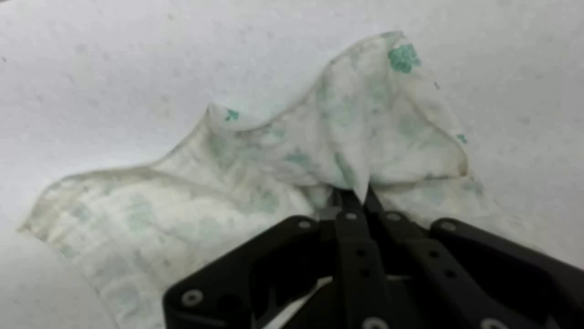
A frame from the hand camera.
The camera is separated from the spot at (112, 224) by 181 millimeters.
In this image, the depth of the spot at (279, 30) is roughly 154 millimeters.
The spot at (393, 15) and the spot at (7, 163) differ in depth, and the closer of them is the spot at (393, 15).
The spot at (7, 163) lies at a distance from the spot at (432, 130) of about 223 millimeters.
